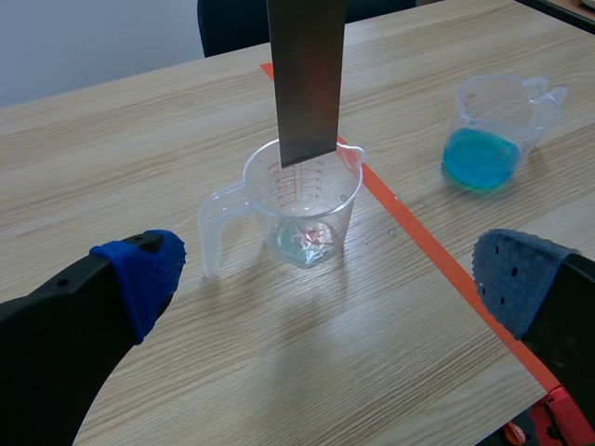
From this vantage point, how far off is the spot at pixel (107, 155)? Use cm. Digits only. 44.2
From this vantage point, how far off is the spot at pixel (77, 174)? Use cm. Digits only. 42.3
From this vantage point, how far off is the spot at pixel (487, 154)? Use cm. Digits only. 35.6
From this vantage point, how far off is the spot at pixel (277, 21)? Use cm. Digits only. 16.2
